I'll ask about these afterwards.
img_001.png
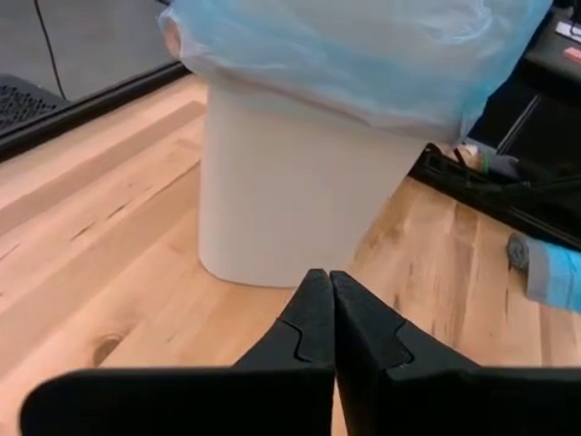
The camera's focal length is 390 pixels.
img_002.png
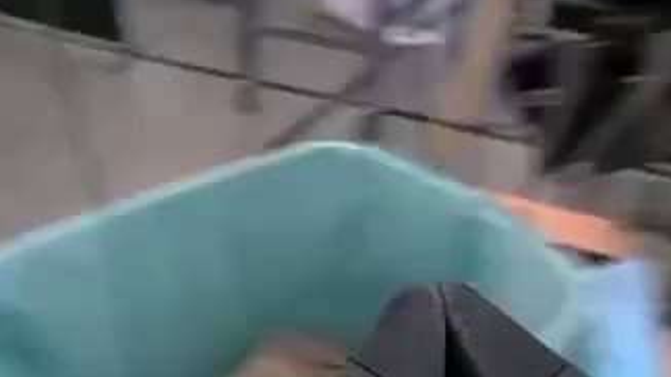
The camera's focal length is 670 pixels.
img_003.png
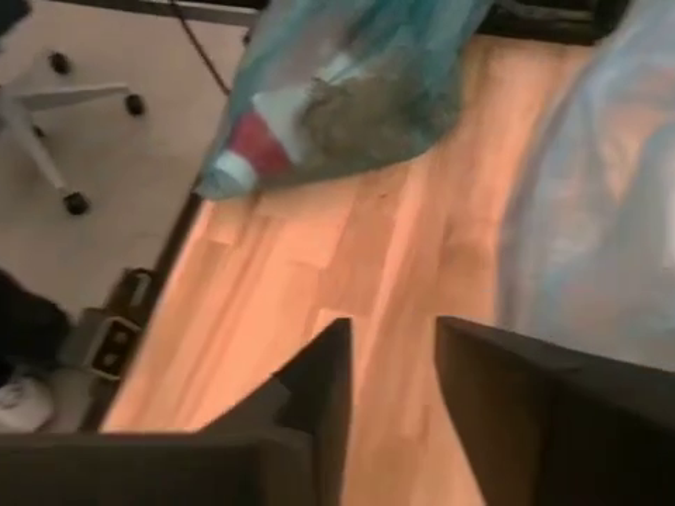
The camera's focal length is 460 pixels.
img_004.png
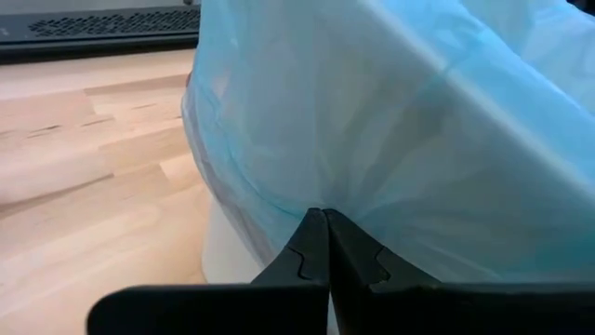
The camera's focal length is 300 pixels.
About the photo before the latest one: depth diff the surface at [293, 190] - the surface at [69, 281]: -33.1 inches
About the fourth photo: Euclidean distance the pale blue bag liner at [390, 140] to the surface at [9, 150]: 14.3 inches
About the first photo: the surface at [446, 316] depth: 16.3 inches
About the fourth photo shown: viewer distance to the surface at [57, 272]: 9.8 inches
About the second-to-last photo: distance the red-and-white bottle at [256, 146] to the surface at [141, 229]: 41.6 inches
